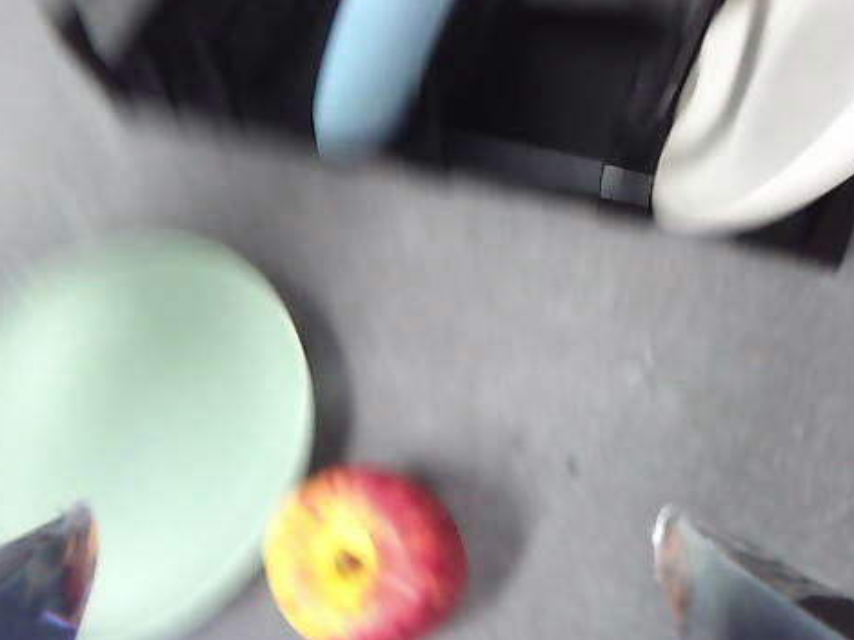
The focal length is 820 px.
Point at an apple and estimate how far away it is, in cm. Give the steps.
Pixel: (364, 562)
Edge pixels: (305, 480), (418, 639)
Span in the image = sqrt((418 - 305)**2 + (639 - 480)**2) = 195 px
True span ~ 7.0 cm
Distance = focal length * true span / span in the image = 820 * 7.0 / 195 = 29.4 cm
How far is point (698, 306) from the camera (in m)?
0.349
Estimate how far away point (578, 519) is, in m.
0.329
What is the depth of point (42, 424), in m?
0.416
